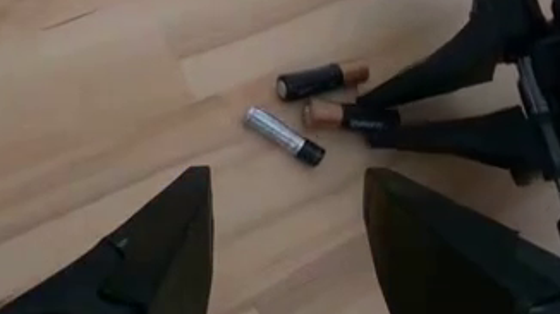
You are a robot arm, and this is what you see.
### Looking down the gripper's axis, how far ahead of the tips is the copper-topped battery seen at column 304, row 83? Reply in plain English.
Something like 16.8 cm.

### For alignment with the copper-topped battery seen at column 304, row 83, what lateral step should the arm take? Reply in plain English.
Approximately 2.3 cm right.

